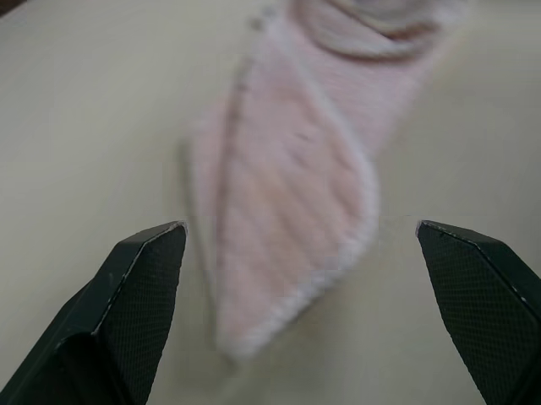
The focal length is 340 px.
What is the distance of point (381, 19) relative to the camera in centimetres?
23.3

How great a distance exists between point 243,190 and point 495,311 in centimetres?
11.8

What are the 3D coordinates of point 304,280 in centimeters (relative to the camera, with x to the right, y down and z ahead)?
(1.4, 3.3, 14.2)

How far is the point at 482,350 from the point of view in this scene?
0.233 feet

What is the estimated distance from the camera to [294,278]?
0.143 m

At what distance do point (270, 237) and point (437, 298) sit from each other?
78mm

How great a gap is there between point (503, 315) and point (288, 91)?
0.555 feet

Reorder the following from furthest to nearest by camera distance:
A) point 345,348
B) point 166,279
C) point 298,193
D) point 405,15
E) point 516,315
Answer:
point 405,15, point 298,193, point 345,348, point 166,279, point 516,315

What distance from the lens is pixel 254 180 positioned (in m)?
0.167

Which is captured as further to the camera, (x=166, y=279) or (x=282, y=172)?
(x=282, y=172)

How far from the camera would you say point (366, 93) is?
0.658 feet

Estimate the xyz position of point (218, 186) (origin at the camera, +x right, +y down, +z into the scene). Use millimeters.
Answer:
(-26, -9, 168)

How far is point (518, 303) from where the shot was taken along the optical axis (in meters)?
0.060

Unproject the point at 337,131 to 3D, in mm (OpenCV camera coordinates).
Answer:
(37, -40, 185)

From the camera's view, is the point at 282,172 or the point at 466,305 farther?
the point at 282,172

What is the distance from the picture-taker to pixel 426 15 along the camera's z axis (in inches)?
9.26

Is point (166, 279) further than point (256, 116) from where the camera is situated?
No

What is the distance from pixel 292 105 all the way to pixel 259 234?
3.37 inches

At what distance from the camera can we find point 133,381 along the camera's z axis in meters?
0.064

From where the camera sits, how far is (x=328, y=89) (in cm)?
20.2

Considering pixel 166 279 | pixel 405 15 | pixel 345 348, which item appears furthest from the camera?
pixel 405 15

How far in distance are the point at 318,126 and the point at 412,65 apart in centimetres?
8.3

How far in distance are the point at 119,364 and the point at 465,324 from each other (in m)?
0.075
